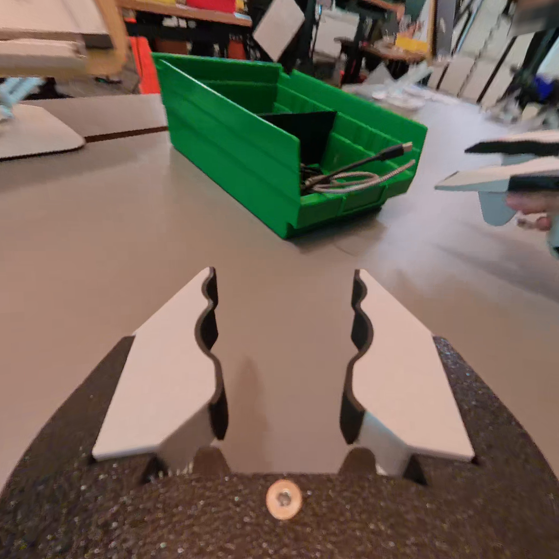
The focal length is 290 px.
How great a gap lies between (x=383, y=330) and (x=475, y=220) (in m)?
0.438

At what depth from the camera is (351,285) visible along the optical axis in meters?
0.277

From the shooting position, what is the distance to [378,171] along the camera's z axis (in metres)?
0.407

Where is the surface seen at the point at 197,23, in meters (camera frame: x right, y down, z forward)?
(-0.467, -1.451, 1.788)

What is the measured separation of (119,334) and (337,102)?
41.6 centimetres

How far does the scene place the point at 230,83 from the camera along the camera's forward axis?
0.452 metres

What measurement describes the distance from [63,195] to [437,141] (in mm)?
805

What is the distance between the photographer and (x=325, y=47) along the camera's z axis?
174.90 inches

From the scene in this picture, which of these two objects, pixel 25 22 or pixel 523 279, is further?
pixel 523 279

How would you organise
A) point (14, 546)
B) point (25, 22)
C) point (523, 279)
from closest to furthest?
point (14, 546), point (25, 22), point (523, 279)

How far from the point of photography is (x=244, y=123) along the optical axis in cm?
28.0

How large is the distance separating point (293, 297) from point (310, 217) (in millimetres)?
86

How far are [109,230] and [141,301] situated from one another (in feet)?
0.327

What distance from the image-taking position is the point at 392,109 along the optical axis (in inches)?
38.25

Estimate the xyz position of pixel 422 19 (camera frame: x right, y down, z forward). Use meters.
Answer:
(2.101, -3.771, 4.501)

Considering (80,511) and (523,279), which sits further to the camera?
(523,279)

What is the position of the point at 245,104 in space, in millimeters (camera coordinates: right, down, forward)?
(-53, -274, 485)

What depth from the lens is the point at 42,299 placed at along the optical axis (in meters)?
0.211

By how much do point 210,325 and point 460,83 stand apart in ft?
19.681

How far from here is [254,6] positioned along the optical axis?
3.427 m

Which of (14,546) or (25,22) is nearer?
(14,546)

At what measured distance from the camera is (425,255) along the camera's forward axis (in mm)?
338

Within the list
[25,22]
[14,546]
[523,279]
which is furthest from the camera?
[523,279]
